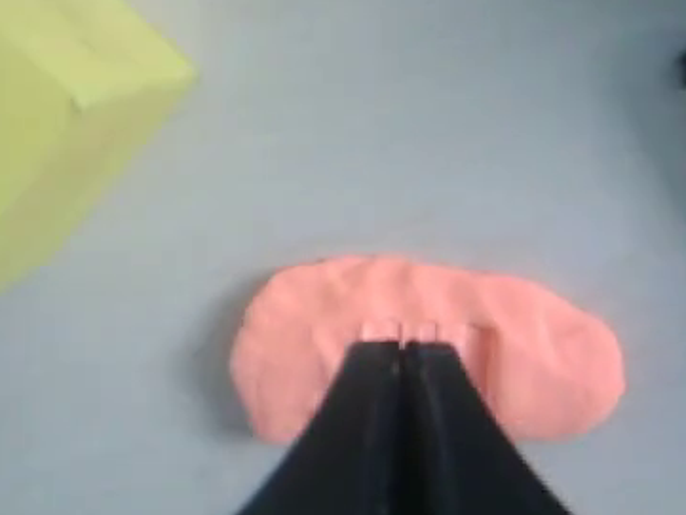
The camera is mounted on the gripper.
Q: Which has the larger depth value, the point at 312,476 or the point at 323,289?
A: the point at 323,289
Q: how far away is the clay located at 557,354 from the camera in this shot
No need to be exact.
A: 20 centimeters
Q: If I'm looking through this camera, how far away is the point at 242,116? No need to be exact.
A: 21 centimeters
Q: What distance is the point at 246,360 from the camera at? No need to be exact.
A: 22 centimeters
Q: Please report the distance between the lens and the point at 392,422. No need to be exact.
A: 10 centimeters
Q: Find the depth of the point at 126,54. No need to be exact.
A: 18 centimeters
